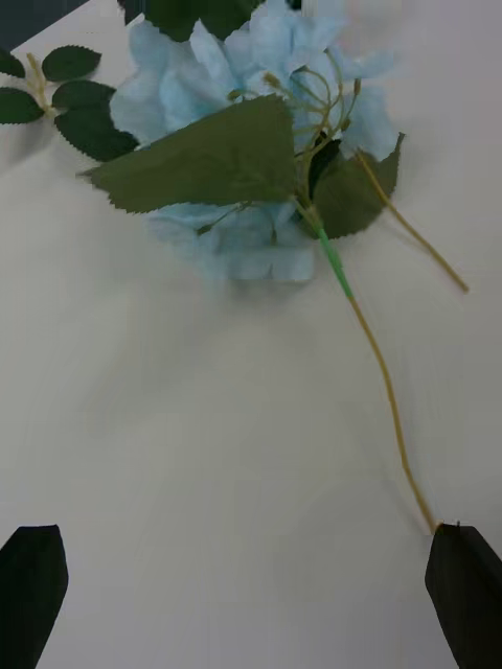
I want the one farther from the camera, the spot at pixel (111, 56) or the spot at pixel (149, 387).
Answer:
the spot at pixel (111, 56)
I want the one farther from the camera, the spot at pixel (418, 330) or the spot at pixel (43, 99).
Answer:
the spot at pixel (43, 99)
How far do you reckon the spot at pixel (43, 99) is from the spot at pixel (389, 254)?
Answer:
27.7 centimetres
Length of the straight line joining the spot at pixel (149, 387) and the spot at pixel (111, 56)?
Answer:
25.9 centimetres
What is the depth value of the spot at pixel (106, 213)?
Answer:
28.3 centimetres
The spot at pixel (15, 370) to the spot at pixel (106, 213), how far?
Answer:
12.1 centimetres
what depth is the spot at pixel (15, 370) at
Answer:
26.1 centimetres
